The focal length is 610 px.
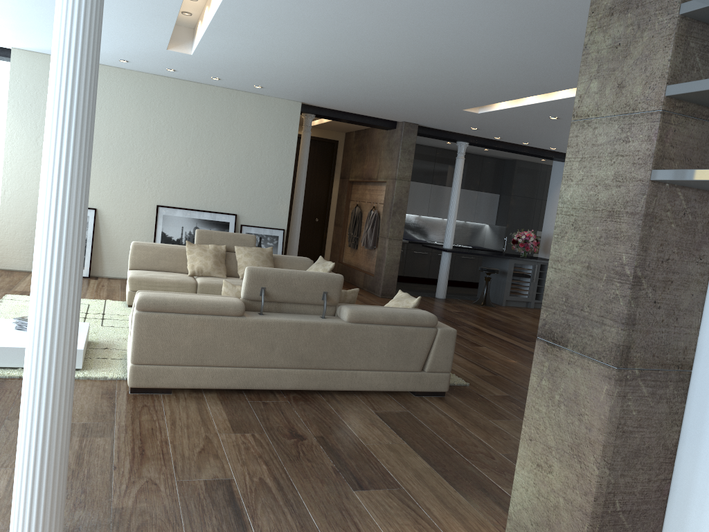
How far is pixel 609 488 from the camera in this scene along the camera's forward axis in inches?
97.8

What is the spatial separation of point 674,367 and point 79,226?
7.93 feet

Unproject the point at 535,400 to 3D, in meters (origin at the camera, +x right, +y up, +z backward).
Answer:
(0.84, -0.62, -2.85)

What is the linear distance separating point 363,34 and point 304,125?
191 inches

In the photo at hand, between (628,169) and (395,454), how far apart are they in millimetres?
2258

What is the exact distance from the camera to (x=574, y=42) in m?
4.86

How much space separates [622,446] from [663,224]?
904mm

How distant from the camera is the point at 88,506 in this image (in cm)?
279

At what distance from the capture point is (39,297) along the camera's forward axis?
2.27 metres

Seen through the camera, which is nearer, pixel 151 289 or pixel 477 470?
pixel 477 470

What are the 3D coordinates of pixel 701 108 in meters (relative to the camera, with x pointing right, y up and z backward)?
(1.34, 0.61, -2.38)

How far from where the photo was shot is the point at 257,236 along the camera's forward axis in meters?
9.62

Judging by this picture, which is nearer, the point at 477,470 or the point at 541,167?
the point at 477,470

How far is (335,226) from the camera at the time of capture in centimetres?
1307

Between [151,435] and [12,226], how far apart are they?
615 centimetres

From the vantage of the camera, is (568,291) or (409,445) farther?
(409,445)

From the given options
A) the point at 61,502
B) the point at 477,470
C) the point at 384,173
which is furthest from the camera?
the point at 384,173

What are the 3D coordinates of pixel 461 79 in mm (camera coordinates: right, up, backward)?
(1156, 2017, -6636)

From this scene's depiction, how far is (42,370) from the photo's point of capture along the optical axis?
7.50 feet

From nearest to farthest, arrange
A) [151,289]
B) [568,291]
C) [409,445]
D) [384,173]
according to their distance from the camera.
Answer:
1. [568,291]
2. [409,445]
3. [151,289]
4. [384,173]

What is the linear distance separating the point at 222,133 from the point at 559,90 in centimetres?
498

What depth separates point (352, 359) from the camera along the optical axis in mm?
4840

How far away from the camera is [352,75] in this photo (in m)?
7.14
